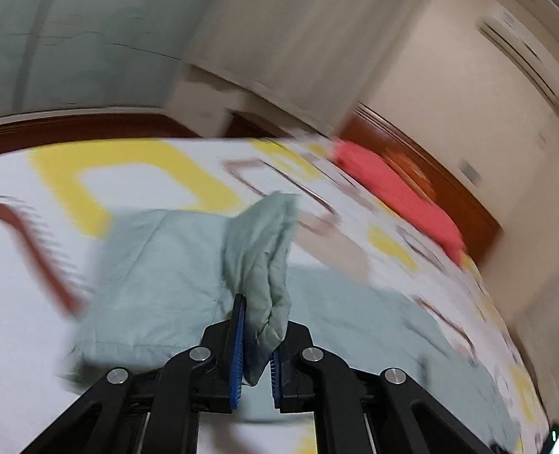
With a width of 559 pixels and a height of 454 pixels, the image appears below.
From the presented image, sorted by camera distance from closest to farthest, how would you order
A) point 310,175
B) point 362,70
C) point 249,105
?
point 310,175 < point 362,70 < point 249,105

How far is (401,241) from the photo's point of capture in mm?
794

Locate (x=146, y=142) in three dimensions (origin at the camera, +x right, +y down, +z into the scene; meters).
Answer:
(-0.216, -0.143, 0.385)

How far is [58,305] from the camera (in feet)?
0.427

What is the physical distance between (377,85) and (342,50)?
0.330 metres

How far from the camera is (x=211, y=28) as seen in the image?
167.8 cm

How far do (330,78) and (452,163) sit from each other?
100.7 cm

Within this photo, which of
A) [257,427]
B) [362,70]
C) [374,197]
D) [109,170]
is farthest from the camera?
[362,70]

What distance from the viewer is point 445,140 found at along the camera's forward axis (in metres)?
1.493

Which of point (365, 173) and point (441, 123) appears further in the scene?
point (441, 123)

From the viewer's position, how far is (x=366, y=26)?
1345mm

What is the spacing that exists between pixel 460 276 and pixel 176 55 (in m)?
2.477

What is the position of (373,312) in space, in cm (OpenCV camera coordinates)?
(12.0, 10.5, 30.7)

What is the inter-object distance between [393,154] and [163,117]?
1.959 m

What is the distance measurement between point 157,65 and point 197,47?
1.214 ft

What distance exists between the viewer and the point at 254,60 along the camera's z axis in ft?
5.499

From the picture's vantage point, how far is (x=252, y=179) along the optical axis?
508mm

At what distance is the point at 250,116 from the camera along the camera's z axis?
1.657m

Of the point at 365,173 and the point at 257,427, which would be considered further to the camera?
the point at 365,173

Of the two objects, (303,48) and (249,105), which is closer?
(303,48)

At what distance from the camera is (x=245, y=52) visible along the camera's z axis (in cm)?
167.6

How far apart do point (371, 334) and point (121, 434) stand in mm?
282

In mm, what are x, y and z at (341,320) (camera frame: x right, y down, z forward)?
(68, 99, 267)
